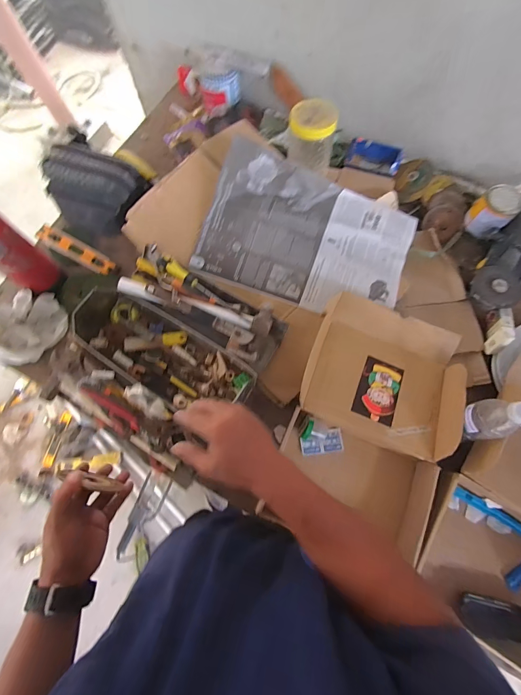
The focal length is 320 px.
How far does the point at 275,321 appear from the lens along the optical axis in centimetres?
67.0

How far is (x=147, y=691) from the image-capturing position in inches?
9.32

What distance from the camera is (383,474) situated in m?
0.643

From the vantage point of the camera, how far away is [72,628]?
1.259 feet

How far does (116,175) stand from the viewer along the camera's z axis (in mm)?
727

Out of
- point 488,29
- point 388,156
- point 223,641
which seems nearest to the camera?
point 223,641

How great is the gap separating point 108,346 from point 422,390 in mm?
675

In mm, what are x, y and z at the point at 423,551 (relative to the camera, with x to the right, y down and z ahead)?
(273, 340, 547)

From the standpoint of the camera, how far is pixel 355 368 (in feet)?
2.168

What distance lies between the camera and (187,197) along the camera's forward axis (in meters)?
0.757

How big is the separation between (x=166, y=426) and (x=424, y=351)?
1.758 ft

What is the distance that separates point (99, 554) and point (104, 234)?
698 mm

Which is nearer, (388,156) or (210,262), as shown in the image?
(210,262)

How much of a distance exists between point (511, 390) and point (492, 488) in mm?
184

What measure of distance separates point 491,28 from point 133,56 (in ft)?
3.193

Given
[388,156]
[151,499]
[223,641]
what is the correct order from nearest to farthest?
[223,641]
[388,156]
[151,499]

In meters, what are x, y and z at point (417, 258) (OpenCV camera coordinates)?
(0.366, -0.208, 0.747)

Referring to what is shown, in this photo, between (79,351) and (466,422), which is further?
(79,351)

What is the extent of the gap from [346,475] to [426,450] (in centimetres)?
15.8

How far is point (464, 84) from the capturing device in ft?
2.325

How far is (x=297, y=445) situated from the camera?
65.8 centimetres

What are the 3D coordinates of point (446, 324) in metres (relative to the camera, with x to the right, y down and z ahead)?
(0.407, -0.052, 0.705)
